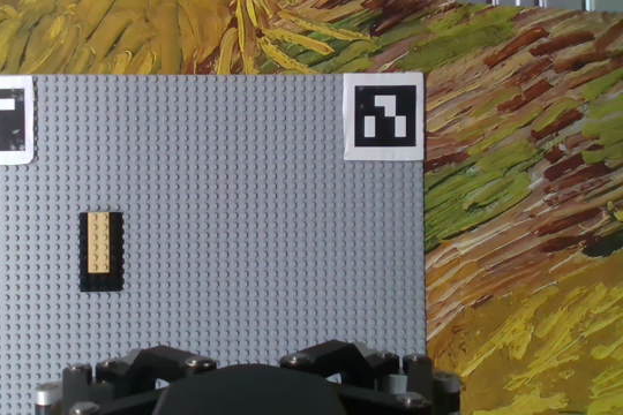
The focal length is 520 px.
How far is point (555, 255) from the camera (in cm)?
42.8
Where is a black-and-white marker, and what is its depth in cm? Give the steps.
Pixel: (383, 96)
Endpoints: (384, 74), (384, 159)
Size in pixels = 159 - 74 = 85 px
Actual size ≈ 6.9 cm
Depth = focal length · actual size / size in pixels = 520 · 6.9 / 85 = 42.2 cm
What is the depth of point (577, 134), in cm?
42.9
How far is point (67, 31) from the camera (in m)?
0.42
